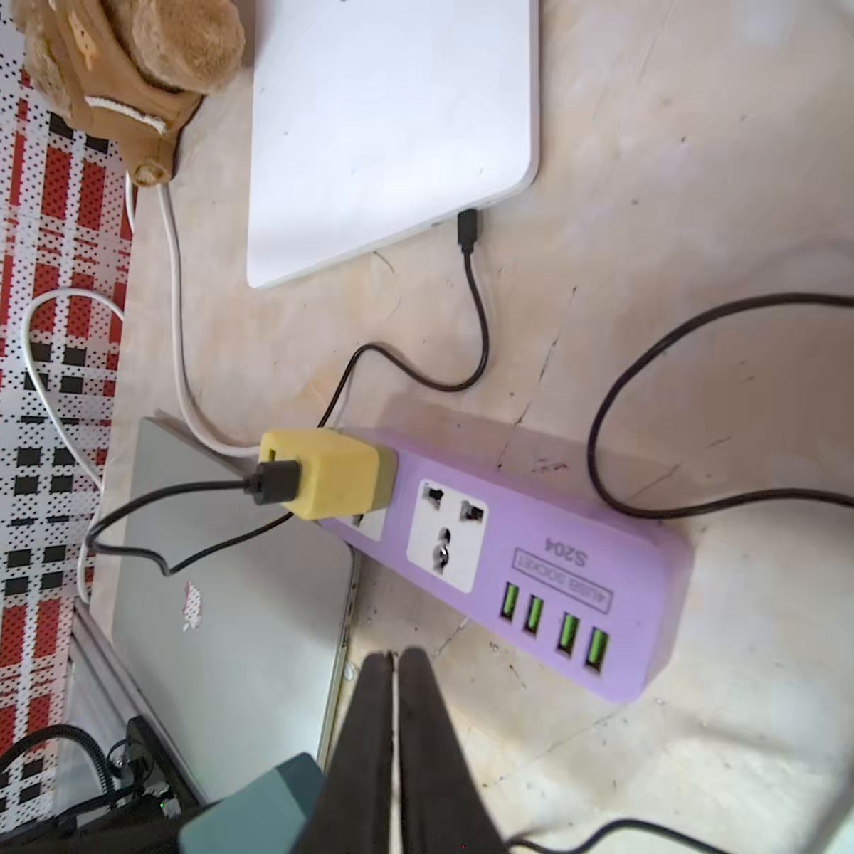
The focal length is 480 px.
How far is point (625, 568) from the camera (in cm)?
14.6
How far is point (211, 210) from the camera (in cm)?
40.7
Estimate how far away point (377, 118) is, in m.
0.25
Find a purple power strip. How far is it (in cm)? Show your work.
Location: (472, 535)
Endpoints: (387, 508), (674, 630)
Size in pixels = √((674 - 387)² + (630 - 508)²) = 312 px
Real size ≈ 11.1 cm
Depth = focal length · real size / size in pixels = 480 · 11.1 / 312 = 17.1 cm
